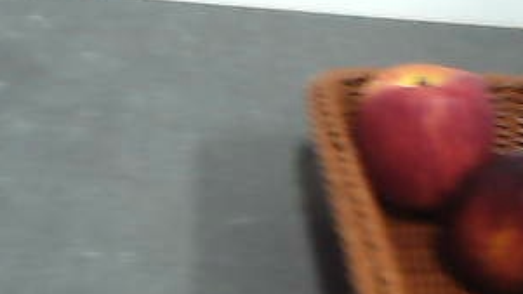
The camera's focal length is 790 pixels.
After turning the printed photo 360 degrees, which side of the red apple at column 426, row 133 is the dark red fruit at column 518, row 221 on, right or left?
Right.

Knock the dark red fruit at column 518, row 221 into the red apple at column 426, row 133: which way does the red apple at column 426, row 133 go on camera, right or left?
Left.

